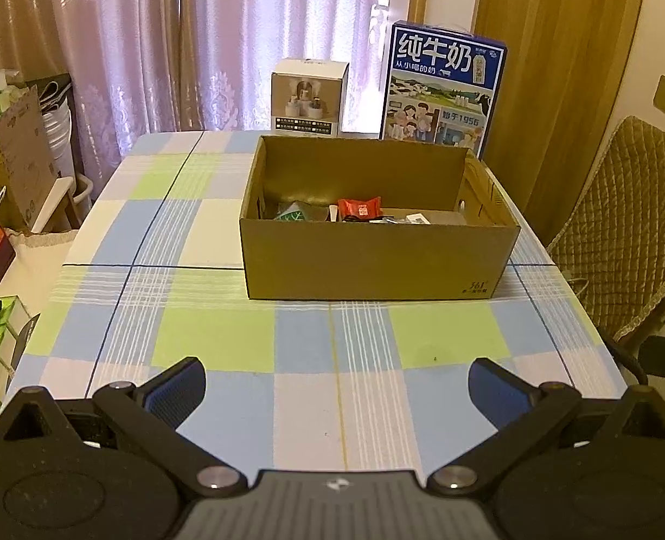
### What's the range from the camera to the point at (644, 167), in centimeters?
75.8 centimeters

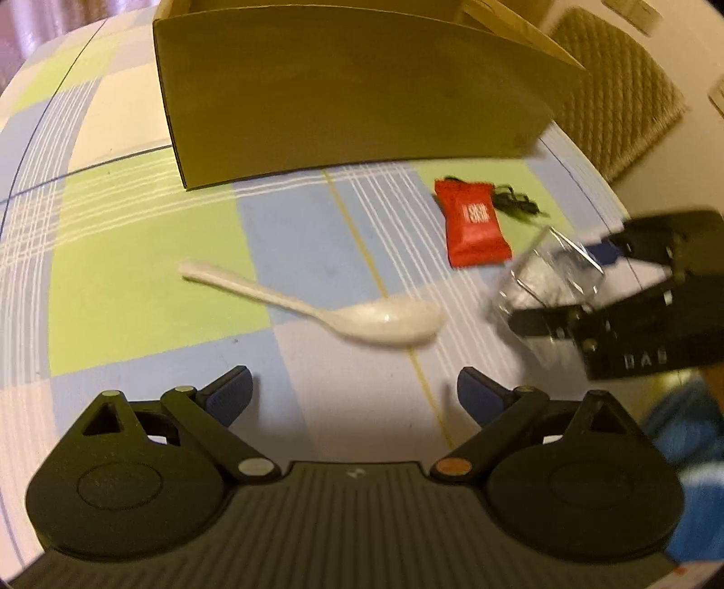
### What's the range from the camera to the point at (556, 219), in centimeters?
28.2 centimeters

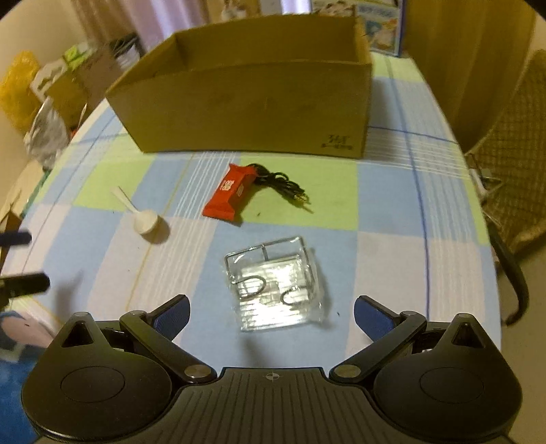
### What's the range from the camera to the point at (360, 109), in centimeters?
22.5 centimeters

